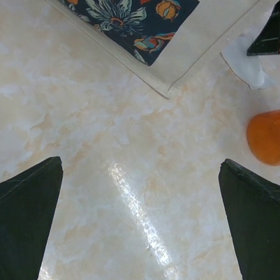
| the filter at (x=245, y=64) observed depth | 48.5 centimeters |
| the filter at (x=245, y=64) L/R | Right |
